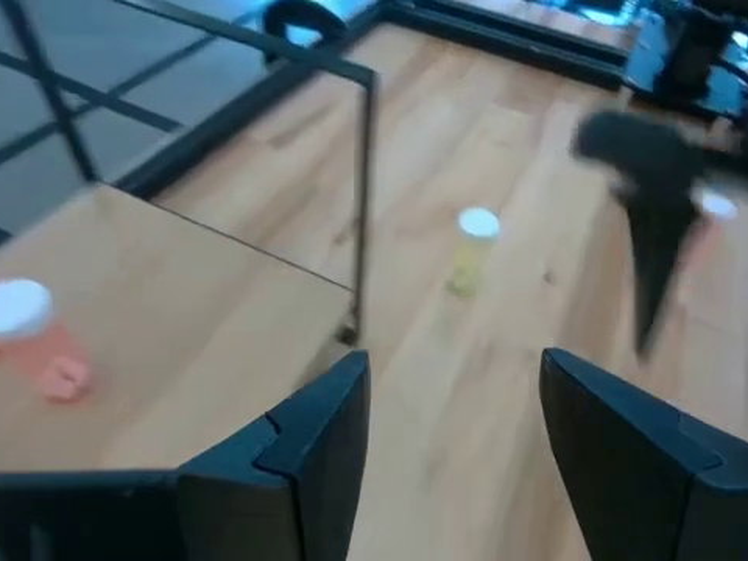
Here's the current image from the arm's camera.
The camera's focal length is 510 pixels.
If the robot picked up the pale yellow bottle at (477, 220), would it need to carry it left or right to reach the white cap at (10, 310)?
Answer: left
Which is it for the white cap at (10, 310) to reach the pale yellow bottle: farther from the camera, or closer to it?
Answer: farther
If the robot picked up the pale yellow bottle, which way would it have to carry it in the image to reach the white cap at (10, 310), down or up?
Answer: down
